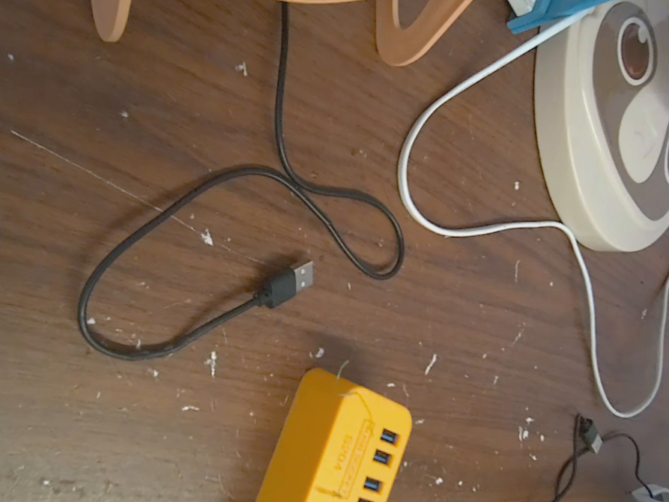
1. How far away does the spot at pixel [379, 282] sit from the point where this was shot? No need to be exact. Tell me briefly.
0.27 meters from the camera.
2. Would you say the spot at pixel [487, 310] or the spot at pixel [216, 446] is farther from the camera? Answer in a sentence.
The spot at pixel [487, 310] is the more distant one.
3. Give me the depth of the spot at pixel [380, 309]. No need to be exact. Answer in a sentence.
It's 0.27 meters away.
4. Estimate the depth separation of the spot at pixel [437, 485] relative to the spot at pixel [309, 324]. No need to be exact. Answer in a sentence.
I'd say 0.06 meters.
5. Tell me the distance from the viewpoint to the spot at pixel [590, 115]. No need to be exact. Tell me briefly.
0.33 meters, roughly.
